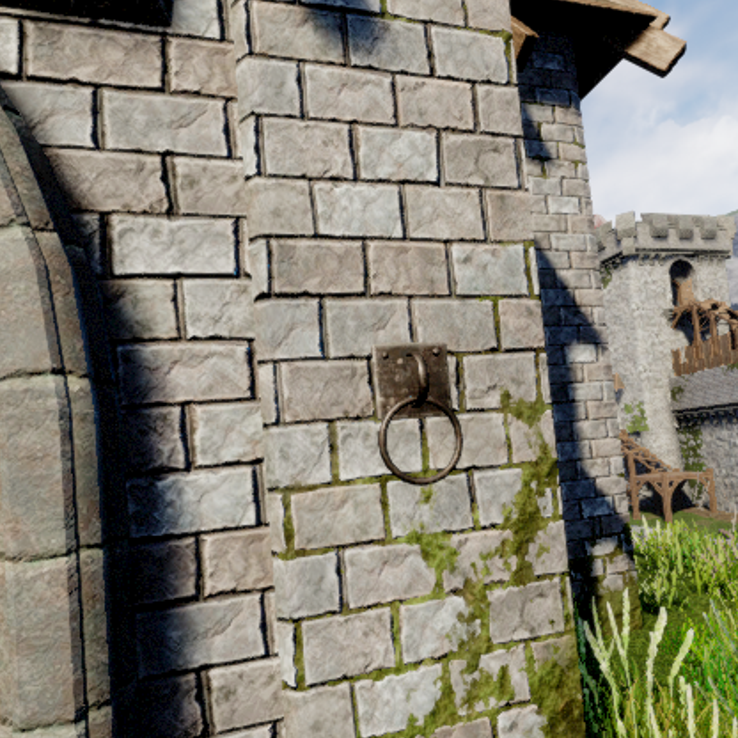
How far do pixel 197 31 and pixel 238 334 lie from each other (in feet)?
3.07

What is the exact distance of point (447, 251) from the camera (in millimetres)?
1879

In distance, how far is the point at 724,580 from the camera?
6.02 metres

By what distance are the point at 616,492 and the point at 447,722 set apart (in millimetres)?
4391

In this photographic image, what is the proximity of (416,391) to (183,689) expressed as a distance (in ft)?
3.51

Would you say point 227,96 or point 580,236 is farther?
point 580,236

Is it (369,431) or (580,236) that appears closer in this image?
(369,431)

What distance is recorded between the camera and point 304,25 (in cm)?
186

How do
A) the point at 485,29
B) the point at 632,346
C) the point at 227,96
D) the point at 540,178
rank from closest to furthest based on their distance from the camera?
1. the point at 227,96
2. the point at 485,29
3. the point at 540,178
4. the point at 632,346

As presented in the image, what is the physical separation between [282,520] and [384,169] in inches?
44.7

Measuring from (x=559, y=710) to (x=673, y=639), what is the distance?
3804 mm

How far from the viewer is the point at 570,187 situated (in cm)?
583

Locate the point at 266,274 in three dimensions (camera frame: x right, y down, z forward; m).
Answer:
(-0.30, -0.27, 1.70)

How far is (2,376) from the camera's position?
1.27 m

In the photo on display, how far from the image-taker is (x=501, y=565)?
176 centimetres

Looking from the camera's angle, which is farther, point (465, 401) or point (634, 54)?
point (634, 54)

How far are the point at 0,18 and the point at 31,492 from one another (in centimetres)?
133

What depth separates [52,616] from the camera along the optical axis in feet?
4.00

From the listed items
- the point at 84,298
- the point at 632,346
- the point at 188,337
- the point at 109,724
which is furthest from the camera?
the point at 632,346

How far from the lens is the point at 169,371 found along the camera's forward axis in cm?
163

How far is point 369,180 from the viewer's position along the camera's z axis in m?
1.84

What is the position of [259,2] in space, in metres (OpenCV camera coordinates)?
(-0.33, -1.11, 1.83)

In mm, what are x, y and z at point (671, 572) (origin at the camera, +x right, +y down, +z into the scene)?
(4123, 2782, 7457)
